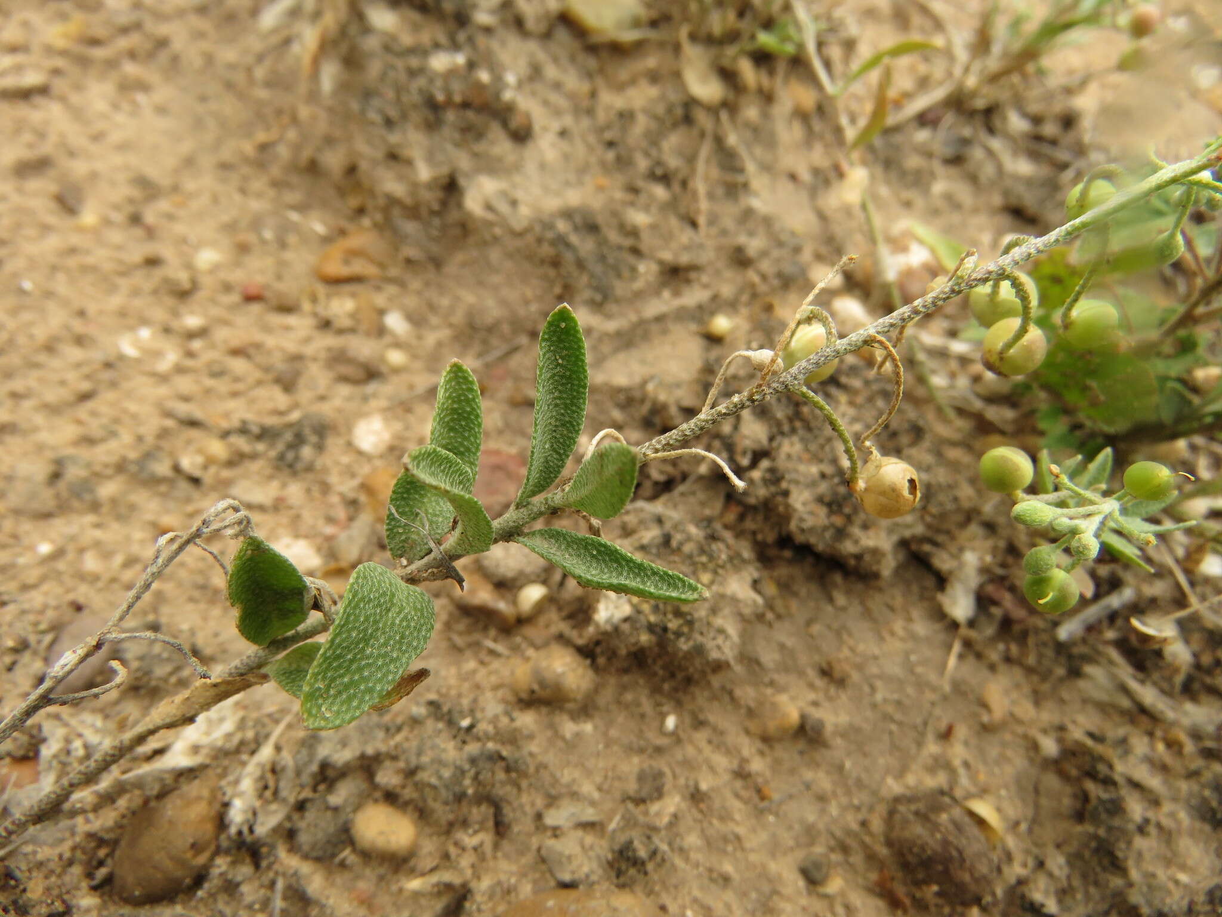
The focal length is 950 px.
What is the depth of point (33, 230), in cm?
11.1
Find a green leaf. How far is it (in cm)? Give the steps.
Pixel: (557, 401)
Endpoints: (538, 494), (570, 308)
Apparent size = sqrt((570 - 538)**2 + (494 - 308)**2) = 189 px
Actual size ~ 1.5 cm
Depth = focal length * actual size / apparent size = 950 * 1.5 / 189 = 7.5 cm
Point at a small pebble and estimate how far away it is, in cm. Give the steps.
Pixel: (169, 843)
Endpoints: (122, 900), (218, 778)
Apparent size = sqrt((218 - 122)**2 + (900 - 778)**2) = 155 px
Actual size ~ 1.3 cm
Depth = focal length * actual size / apparent size = 950 * 1.3 / 155 = 8.0 cm
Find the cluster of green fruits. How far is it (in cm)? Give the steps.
Pixel: (1078, 515)
Endpoints: (1014, 520), (1183, 525)
Apparent size = sqrt((1183 - 1014)**2 + (525 - 520)**2) = 169 px
Actual size ~ 1.4 cm
Depth = focal length * actual size / apparent size = 950 * 1.4 / 169 = 7.9 cm
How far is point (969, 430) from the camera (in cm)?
10.8
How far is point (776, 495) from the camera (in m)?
0.095
